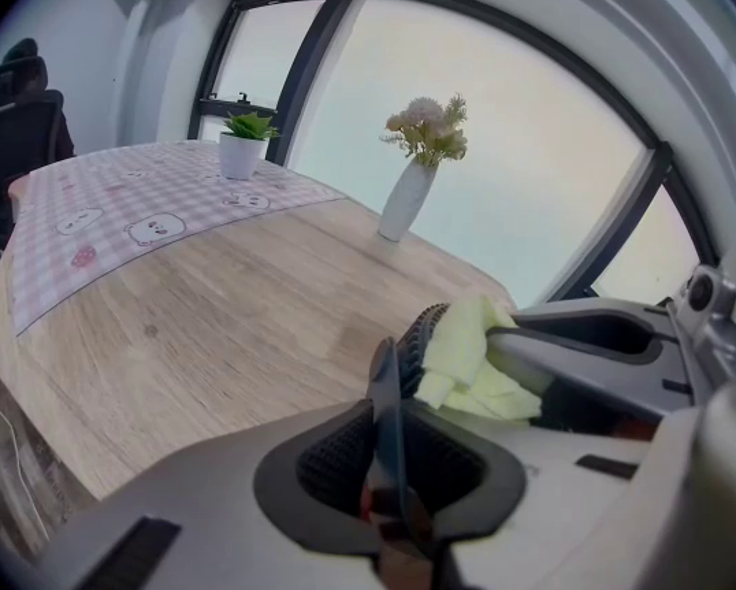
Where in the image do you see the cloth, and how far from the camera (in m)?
[475,359], 0.082 m

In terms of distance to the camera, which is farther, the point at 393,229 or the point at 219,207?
the point at 393,229

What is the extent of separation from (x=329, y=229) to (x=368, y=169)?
2.489 feet

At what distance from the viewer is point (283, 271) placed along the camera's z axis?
0.245m

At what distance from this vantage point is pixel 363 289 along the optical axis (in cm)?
28.1

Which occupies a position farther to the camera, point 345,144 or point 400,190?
point 345,144

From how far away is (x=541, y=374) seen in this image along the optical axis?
0.226 feet

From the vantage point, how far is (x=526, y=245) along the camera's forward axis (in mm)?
834

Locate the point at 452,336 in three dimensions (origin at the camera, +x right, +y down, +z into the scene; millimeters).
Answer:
(37, 18, 87)

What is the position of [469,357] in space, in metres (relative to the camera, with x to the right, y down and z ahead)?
(0.044, 0.027, 0.081)

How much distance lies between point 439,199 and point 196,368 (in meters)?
1.029

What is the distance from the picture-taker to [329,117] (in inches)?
34.73

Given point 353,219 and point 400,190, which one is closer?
point 400,190

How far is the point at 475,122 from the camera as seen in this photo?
679 mm

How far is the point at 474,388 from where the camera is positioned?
0.263 ft

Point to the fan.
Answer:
[383, 379]

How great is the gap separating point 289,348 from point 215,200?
12.93 inches

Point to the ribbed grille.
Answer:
(422, 348)

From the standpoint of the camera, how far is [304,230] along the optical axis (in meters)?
0.344

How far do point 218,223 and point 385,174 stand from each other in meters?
0.879
